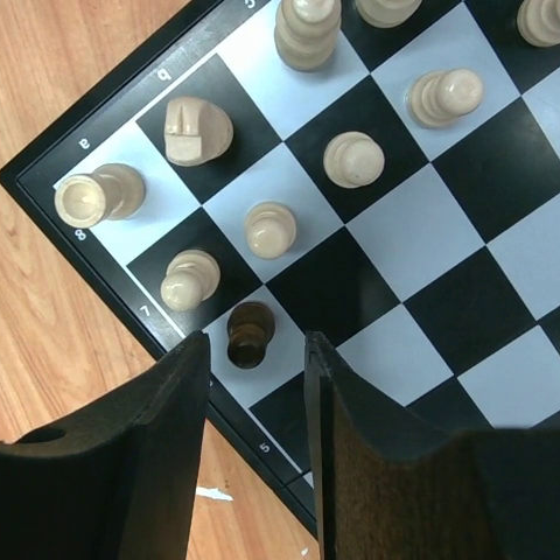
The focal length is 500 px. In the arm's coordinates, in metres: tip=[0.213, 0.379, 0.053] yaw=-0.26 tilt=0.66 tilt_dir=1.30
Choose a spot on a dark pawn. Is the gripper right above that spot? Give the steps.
Dark pawn: pixel (251, 317)
Where the gripper would land: (256, 342)
Error right in the image ~ -0.003 m
Error up in the image ~ 0.007 m
Image right, in the arm's axes = (cos(yaw), sin(yaw)) = (cos(-0.26), sin(-0.26)) = (0.966, -0.257)
Image up, in the arm's axes = (-sin(yaw), cos(yaw)) = (0.257, 0.966)
Move = error right * image right + error up * image up = -0.003 * (0.966, -0.257) + 0.007 * (0.257, 0.966) = (-0.001, 0.008) m
Goal = tip + move = (0.213, 0.379) + (-0.001, 0.008) = (0.212, 0.387) m
Distance to move = sqrt((-0.001)**2 + 0.008**2) = 0.008 m
Lined up (within 0.02 m)? 0.008 < 0.02, so yes
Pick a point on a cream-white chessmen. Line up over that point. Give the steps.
Cream-white chessmen: pixel (97, 197)
Where the gripper would land: (256, 342)
Error right in the image ~ -0.039 m
Error up in the image ~ 0.043 m
Image right, in the arm's axes = (cos(yaw), sin(yaw)) = (cos(-0.26), sin(-0.26)) = (0.966, -0.257)
Image up, in the arm's axes = (-sin(yaw), cos(yaw)) = (0.257, 0.966)
Move = error right * image right + error up * image up = -0.039 * (0.966, -0.257) + 0.043 * (0.257, 0.966) = (-0.027, 0.052) m
Goal = tip + move = (0.213, 0.379) + (-0.027, 0.052) = (0.186, 0.431) m
Distance to move = sqrt((-0.027)**2 + 0.052**2) = 0.059 m
Lined up already (within 0.02 m)? 0.059 >= 0.02, so no
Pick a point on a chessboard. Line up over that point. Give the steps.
Chessboard: pixel (533, 282)
Where the gripper would land: (256, 342)
Error right in the image ~ 0.087 m
Error up in the image ~ 0.016 m
Image right, in the arm's axes = (cos(yaw), sin(yaw)) = (cos(-0.26), sin(-0.26)) = (0.966, -0.257)
Image up, in the arm's axes = (-sin(yaw), cos(yaw)) = (0.257, 0.966)
Move = error right * image right + error up * image up = 0.087 * (0.966, -0.257) + 0.016 * (0.257, 0.966) = (0.088, -0.007) m
Goal = tip + move = (0.213, 0.379) + (0.088, -0.007) = (0.301, 0.372) m
Distance to move = sqrt(0.088**2 + (-0.007)**2) = 0.088 m
Lined up already (within 0.02 m)? 0.088 >= 0.02, so no
